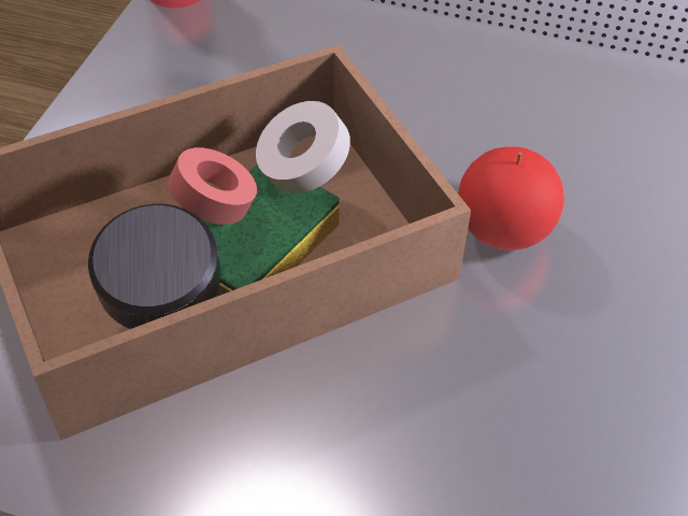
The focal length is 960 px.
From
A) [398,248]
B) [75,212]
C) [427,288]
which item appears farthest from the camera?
[75,212]

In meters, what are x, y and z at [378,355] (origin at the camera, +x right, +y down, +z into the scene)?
(0.024, 0.067, 0.662)

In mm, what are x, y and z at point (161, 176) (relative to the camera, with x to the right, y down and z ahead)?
(-145, -65, 764)

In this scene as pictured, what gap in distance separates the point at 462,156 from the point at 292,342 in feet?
0.765

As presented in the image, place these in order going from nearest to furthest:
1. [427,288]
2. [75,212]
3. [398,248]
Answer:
[398,248] < [427,288] < [75,212]

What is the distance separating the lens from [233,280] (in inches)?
25.99

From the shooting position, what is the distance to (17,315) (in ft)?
1.925

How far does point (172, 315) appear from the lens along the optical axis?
0.588 metres

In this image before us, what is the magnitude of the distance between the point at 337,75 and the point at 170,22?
0.721ft

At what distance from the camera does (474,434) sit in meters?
0.623

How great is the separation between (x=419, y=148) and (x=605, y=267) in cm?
16.8

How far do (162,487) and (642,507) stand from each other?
0.977ft

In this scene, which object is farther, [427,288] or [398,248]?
[427,288]

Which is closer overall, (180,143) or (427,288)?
(427,288)

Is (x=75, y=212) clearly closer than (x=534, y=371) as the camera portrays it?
No

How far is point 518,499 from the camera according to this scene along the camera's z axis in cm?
59.5

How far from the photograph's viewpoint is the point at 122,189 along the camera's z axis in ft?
2.472

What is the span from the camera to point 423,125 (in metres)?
0.813

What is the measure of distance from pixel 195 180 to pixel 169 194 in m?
0.096

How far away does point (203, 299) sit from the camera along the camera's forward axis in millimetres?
631

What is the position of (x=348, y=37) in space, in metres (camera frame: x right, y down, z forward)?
(0.004, -0.205, 0.889)

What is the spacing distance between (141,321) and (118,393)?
0.048m

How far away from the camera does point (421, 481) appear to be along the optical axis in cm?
60.2
